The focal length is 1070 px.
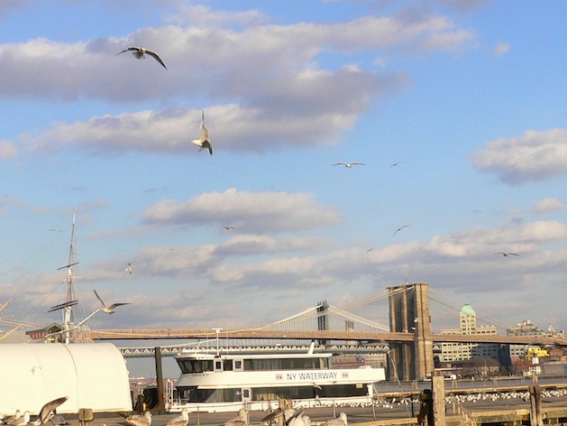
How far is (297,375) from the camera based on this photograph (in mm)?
63892

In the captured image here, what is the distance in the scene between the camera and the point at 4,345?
45794mm

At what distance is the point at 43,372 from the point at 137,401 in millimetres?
21076

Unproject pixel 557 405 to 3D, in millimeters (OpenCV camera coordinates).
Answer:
(15022, 10565, 58651)

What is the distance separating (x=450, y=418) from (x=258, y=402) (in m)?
15.7

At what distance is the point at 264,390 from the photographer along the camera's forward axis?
205 feet

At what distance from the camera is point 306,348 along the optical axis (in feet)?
223

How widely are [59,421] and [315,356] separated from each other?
2839 centimetres

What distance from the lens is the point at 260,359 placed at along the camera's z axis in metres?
63.2

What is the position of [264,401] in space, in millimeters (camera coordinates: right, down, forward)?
(-1057, 10493, 59563)

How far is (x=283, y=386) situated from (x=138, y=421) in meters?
34.1

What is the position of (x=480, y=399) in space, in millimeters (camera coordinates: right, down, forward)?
(12752, 12097, 69407)

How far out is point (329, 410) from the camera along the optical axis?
6005cm

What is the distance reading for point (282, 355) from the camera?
211 ft

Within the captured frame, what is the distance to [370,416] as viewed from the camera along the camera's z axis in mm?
51004

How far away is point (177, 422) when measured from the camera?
3196cm

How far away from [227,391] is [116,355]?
15.1m

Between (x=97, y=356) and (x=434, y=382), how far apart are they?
14.8 metres
